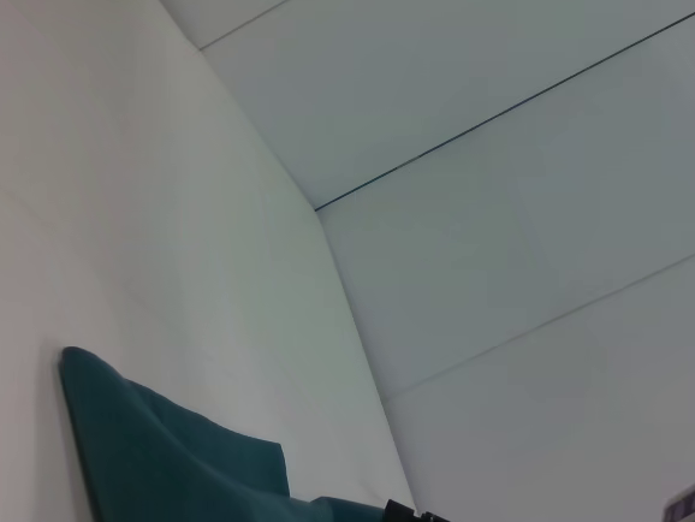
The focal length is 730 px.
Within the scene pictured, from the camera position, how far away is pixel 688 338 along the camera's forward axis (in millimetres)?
921

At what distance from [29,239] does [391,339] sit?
2.499ft

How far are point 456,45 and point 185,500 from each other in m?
0.891

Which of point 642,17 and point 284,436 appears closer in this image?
point 284,436

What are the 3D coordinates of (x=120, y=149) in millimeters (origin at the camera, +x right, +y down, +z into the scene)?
(-170, -84, 552)

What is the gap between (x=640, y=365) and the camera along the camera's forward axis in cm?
92.9

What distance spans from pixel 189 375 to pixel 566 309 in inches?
26.02

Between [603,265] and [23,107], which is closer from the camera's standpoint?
[23,107]

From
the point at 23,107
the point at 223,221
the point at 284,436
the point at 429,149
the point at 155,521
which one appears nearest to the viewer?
the point at 155,521

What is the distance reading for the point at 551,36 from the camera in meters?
1.114

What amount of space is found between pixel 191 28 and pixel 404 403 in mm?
580

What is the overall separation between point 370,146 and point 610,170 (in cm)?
36.6

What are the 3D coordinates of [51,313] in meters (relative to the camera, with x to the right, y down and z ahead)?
(-0.146, 0.026, 0.364)

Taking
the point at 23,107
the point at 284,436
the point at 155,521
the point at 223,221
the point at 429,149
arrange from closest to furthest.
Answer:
the point at 155,521, the point at 23,107, the point at 284,436, the point at 223,221, the point at 429,149

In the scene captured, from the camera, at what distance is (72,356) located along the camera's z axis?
35.7 cm

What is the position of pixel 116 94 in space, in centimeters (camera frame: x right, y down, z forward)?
(-18.8, -13.6, 59.8)

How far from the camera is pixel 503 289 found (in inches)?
41.64

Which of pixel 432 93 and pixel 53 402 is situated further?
pixel 432 93

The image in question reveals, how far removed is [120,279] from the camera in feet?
1.480

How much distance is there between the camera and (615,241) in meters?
1.023

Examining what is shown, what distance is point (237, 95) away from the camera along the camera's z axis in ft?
3.399

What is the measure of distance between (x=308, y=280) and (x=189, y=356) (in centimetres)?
46.6

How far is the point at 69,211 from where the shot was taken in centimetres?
42.9
